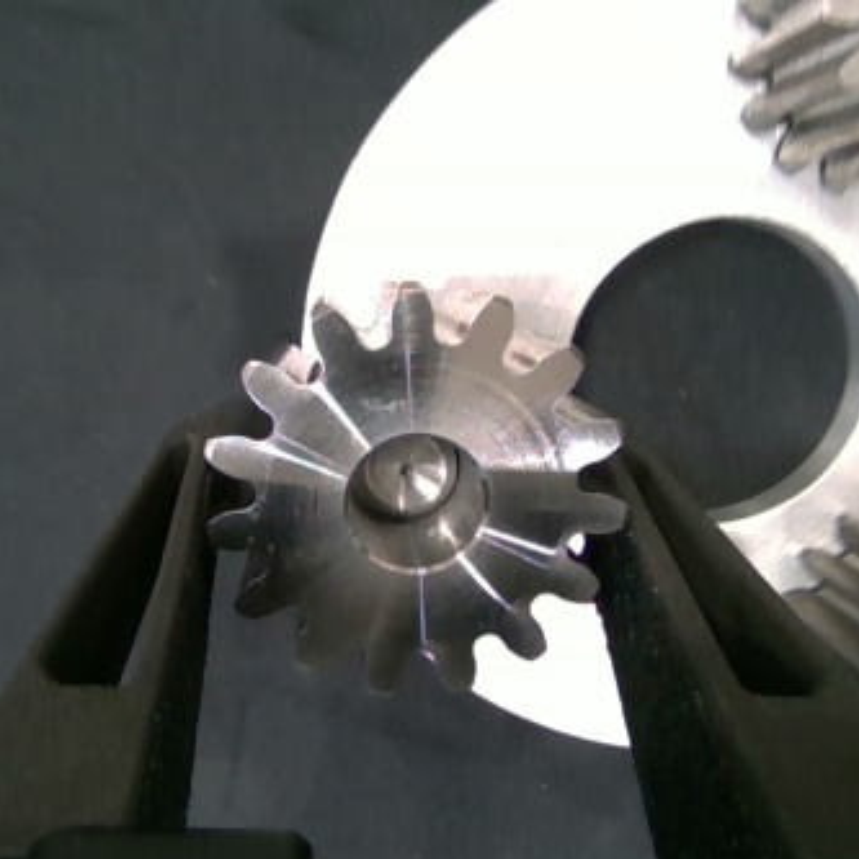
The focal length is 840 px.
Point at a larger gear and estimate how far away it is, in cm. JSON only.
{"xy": [421, 506], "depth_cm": 10.5}
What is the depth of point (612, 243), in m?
0.137
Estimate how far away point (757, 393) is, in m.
0.147
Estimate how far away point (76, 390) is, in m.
0.151
